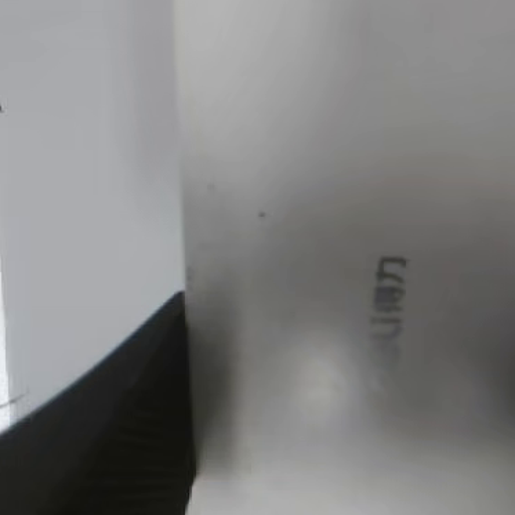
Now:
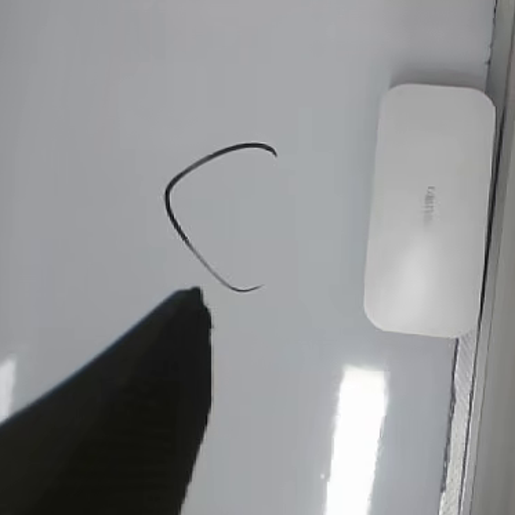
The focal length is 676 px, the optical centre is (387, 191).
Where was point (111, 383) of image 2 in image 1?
on the gripper
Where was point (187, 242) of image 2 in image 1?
out of view
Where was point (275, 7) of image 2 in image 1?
out of view
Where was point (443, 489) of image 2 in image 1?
out of view
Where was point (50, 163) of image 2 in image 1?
out of view
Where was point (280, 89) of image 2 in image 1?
out of view
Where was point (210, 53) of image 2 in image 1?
out of view
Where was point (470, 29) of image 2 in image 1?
out of view
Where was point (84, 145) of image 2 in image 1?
out of view
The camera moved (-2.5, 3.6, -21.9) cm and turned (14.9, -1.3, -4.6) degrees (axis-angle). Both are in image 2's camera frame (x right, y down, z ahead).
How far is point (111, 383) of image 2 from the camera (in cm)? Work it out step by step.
In image 1: it moves with the camera, so can't triangulate
Depth by eye ≈ 8.5 cm
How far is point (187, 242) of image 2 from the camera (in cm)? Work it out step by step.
In image 1: out of view, so can't triangulate
Depth by eye ≈ 39.4 cm
